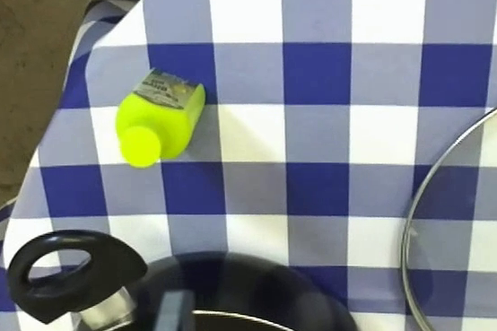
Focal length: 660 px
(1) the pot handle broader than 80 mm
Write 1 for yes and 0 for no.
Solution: 0
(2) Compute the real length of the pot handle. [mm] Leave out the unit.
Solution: 81
